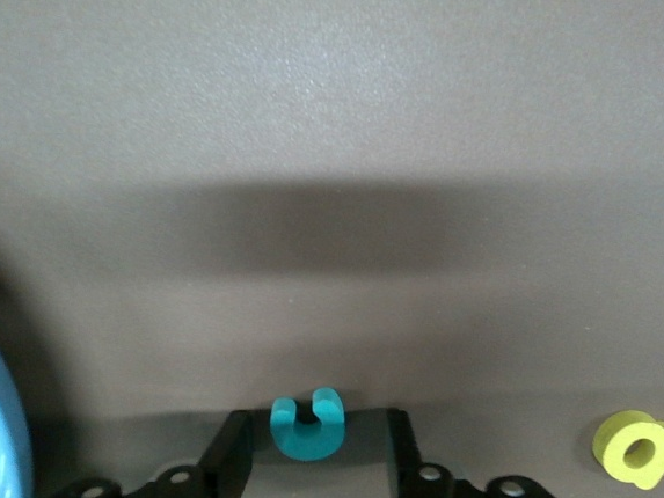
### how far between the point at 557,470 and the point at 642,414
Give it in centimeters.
3.6 cm

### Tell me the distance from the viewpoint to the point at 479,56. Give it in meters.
0.128 m

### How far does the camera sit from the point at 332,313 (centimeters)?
14.3 cm

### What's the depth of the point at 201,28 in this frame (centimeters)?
12.6 cm

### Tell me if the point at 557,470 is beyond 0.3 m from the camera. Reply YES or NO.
NO

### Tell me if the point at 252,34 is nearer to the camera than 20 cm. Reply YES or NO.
YES

